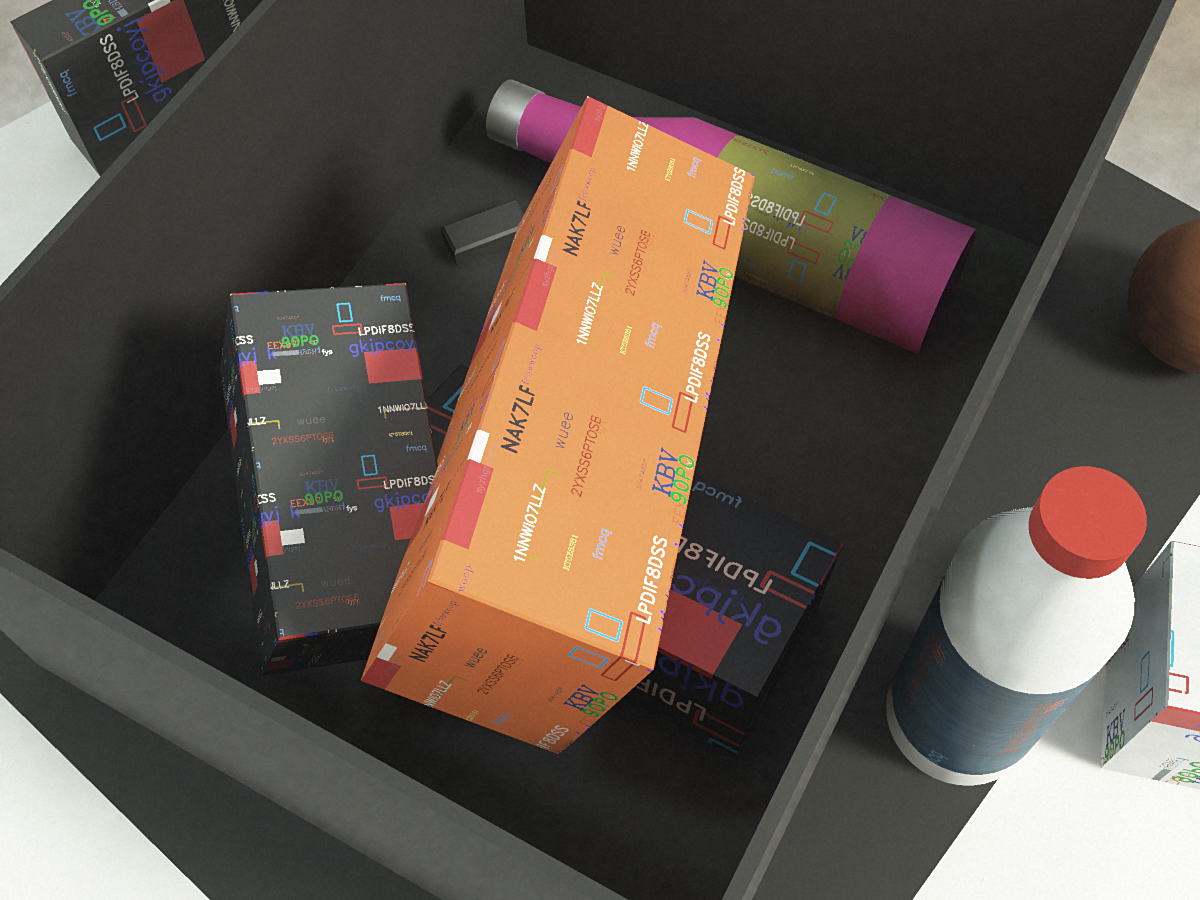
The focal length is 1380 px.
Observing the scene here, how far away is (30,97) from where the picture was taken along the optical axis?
6.112ft

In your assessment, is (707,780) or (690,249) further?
(707,780)

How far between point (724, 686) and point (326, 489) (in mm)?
158

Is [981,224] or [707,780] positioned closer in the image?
[707,780]

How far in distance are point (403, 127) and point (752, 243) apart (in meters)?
0.175

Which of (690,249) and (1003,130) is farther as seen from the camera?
(1003,130)

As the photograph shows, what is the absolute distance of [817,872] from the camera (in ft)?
1.719

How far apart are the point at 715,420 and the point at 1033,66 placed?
0.659ft

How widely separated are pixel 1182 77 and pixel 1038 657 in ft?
5.448

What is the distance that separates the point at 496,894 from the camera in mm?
436

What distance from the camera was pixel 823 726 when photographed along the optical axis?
1.237 ft

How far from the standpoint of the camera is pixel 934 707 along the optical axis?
493mm

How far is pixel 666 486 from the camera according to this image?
418 mm

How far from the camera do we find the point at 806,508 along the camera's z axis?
59.6 cm

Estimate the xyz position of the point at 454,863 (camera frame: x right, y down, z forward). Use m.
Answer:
(-0.045, 0.128, 0.428)

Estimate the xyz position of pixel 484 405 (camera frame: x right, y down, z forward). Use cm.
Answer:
(-3.4, -1.3, 41.0)

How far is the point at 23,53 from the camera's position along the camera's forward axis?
1.903m
